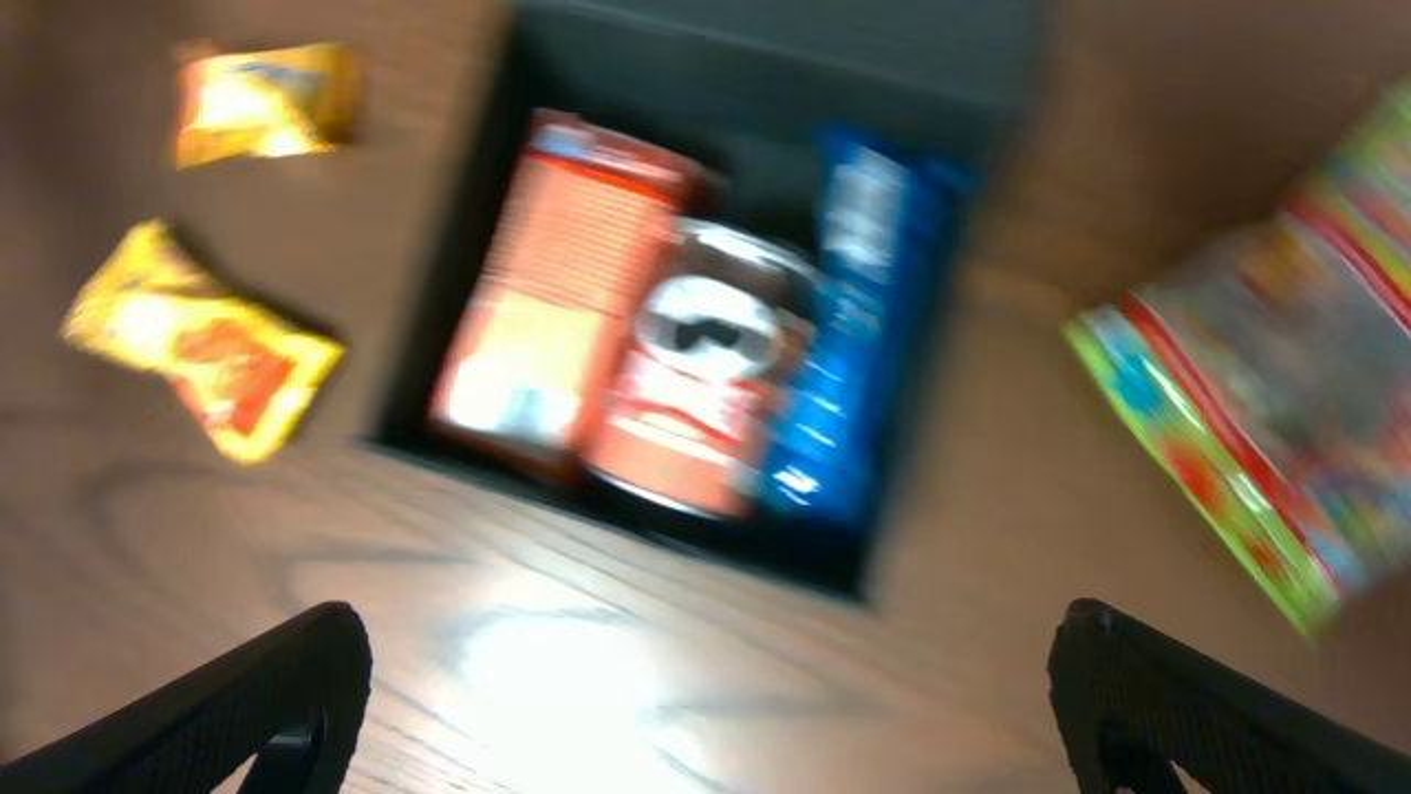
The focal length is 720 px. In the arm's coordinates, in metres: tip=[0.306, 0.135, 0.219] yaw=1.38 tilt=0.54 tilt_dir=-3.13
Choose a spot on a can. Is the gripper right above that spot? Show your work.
Can: at (722, 327)
Spot straight below the gripper: (759, 530)
Error right in the picture: about -0.012 m
Error up in the picture: about 0.075 m
Picture right, in the arm's axes = (cos(yaw), sin(yaw)) = (cos(1.38), sin(1.38)) = (0.190, 0.982)
Picture up, in the arm's axes = (-sin(yaw), cos(yaw)) = (-0.982, 0.190)
Move = error right * picture right + error up * picture up = -0.012 * (0.190, 0.982) + 0.075 * (-0.982, 0.190) = (-0.076, 0.002) m
New position = tip + move = (0.306, 0.135) + (-0.076, 0.002) = (0.230, 0.137) m
Length of the move = sqrt((-0.076)^2 + 0.002^2) = 0.076 m
Lined up (within 0.02 m)? 0.076 >= 0.02, so no
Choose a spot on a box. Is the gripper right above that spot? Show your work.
Box: at (713, 95)
Spot straight below the gripper: (759, 530)
Error right in the picture: about -0.019 m
Error up in the picture: about 0.178 m
Picture right, in the arm's axes = (cos(yaw), sin(yaw)) = (cos(1.38), sin(1.38)) = (0.190, 0.982)
Picture up, in the arm's axes = (-sin(yaw), cos(yaw)) = (-0.982, 0.190)
Move = error right * picture right + error up * picture up = -0.019 * (0.190, 0.982) + 0.178 * (-0.982, 0.190) = (-0.178, 0.015) m
New position = tip + move = (0.306, 0.135) + (-0.178, 0.015) = (0.128, 0.150) m
Length of the move = sqrt((-0.178)^2 + 0.015^2) = 0.179 m
Lined up (within 0.02 m)? 0.179 >= 0.02, so no
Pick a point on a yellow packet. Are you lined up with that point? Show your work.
Yellow packet: at (155, 318)
Spot straight below the gripper: (759, 530)
Error right in the picture: about -0.285 m
Error up in the picture: about 0.092 m
Picture right, in the arm's axes = (cos(yaw), sin(yaw)) = (cos(1.38), sin(1.38)) = (0.190, 0.982)
Picture up, in the arm's axes = (-sin(yaw), cos(yaw)) = (-0.982, 0.190)
Move = error right * picture right + error up * picture up = -0.285 * (0.190, 0.982) + 0.092 * (-0.982, 0.190) = (-0.144, -0.262) m
New position = tip + move = (0.306, 0.135) + (-0.144, -0.262) = (0.162, -0.127) m
Length of the move = sqrt((-0.144)^2 + (-0.262)^2) = 0.299 m
Lined up (within 0.02 m)? 0.299 >= 0.02, so no
